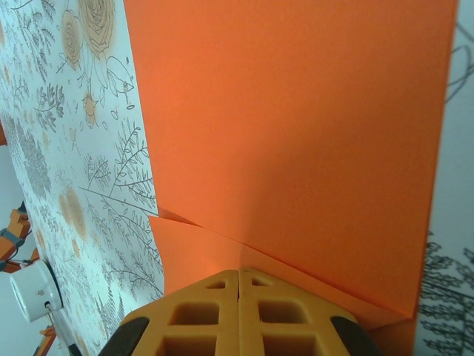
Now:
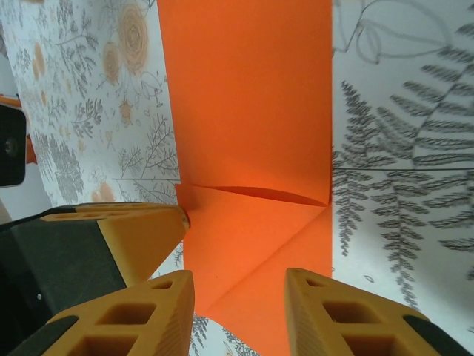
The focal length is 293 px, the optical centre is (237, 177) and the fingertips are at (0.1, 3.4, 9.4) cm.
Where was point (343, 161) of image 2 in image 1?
[460, 280]
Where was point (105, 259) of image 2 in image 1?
out of view
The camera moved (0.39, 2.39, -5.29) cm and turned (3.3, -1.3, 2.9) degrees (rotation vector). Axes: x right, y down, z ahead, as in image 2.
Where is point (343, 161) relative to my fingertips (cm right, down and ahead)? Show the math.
Match in image 1: (460, 280)
Lens distortion: small
Corrected for the turn = (460, 280) rotated by (-3.3, 1.3, -2.9) degrees = (481, 289)
Disparity in x = 481 - 343 = 138 px
Pixels from centre = 481 - 237 = 244 px
Depth = (focal length · move right - pixels from centre · move ahead) / disparity = (293 · 0.39 - 244 · (-5.29)) / 138 = (114.27 - (-1290.76)) / 138 = 1405.03 / 138 = 10.2 cm
Right of the camera = (x - centre x) · depth / focal length = (343 - 237) · 10.2 / 293 = 3.7 cm
Down from the camera = (y - centre y) · depth / focal length = (161 - 177) · 10.2 / 293 = -0.6 cm
From the fingertips = (right, down, depth) - fingertips = (3.7, -0.6, 10.2) - (0.1, 3.4, 9.4) = (3.6, -4.0, 0.8) cm
Would the fingertips close on that exact spot? no
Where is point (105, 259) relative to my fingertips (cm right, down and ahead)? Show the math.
Match in image 1: out of view, so can't triangulate
Depth ≈ 12.2 cm
Right of the camera = (x - centre x) · depth / focal length = (105 - 237) · 12.2 / 293 = -5.5 cm
Down from the camera = (y - centre y) · depth / focal length = (259 - 177) · 12.2 / 293 = 3.4 cm
From the fingertips = (right, down, depth) - fingertips = (-5.5, 3.4, 12.2) - (0.1, 3.4, 9.4) = (-5.6, 0.0, 2.8) cm
Would the fingertips close on that exact spot? no
